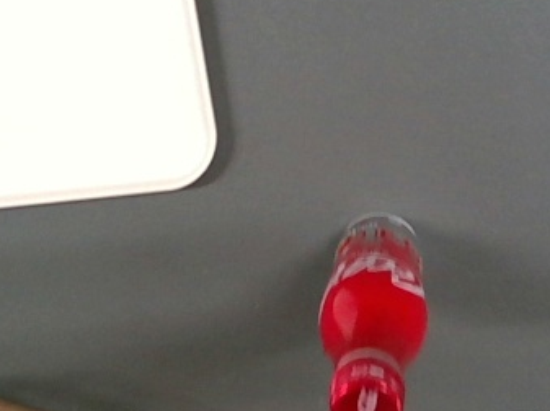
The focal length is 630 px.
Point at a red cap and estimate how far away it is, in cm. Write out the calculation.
Position in the image: (368, 393)
Endpoints: (330, 397), (403, 397)
Size in the image = 403 - 330 = 73 px
Physical size ~ 2.7 cm
Depth = focal length * physical size / size in the image = 630 * 2.7 / 73 = 23.3 cm
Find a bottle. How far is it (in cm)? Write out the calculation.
Position in the image: (374, 304)
Endpoints: (322, 335), (427, 321)
Size in the image = sqrt((427 - 322)**2 + (335 - 321)**2) = 106 px
Physical size ~ 4.9 cm
Depth = focal length * physical size / size in the image = 630 * 4.9 / 106 = 29.1 cm
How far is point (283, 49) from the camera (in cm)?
37.4
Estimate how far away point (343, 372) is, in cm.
23.9
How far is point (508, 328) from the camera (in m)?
0.413
